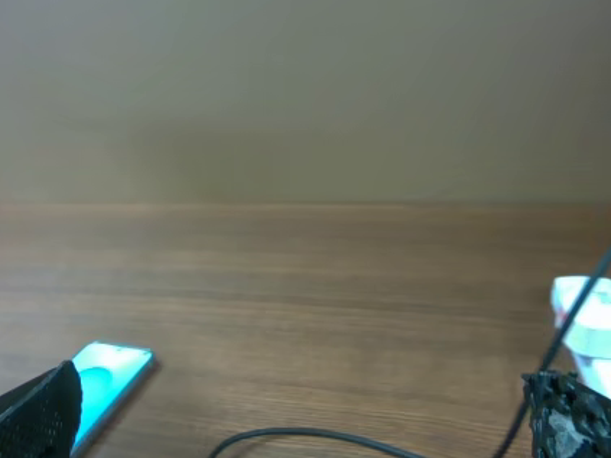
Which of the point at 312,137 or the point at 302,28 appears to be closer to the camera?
the point at 302,28

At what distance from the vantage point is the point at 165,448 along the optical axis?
308 millimetres

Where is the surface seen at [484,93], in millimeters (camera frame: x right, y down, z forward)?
(212, -160, 547)

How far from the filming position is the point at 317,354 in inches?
14.82

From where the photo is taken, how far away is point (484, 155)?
579 mm

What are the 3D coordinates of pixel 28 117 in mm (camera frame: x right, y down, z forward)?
(-407, -164, 683)

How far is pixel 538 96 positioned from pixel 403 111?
0.504 ft

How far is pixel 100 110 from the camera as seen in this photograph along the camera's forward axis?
25.78 inches

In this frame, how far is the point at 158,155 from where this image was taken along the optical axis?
26.32 inches

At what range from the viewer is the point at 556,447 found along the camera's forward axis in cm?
8.7

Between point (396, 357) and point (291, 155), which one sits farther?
point (291, 155)

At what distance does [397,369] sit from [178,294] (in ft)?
0.77

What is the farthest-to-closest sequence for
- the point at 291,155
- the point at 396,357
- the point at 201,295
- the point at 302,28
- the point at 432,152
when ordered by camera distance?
1. the point at 291,155
2. the point at 432,152
3. the point at 302,28
4. the point at 201,295
5. the point at 396,357

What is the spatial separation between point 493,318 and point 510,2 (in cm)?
34.4

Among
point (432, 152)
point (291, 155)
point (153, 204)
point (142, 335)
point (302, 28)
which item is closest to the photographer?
point (142, 335)

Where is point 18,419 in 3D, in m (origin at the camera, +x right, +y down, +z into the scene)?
(-0.046, 0.031, 0.075)

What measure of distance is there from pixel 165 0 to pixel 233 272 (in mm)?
348

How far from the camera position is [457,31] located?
522mm

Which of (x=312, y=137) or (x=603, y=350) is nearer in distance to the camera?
(x=603, y=350)

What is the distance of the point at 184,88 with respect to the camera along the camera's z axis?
2.021 feet

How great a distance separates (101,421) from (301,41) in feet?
1.48

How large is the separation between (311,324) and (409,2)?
1.218 ft

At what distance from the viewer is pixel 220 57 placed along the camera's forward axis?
0.59 meters
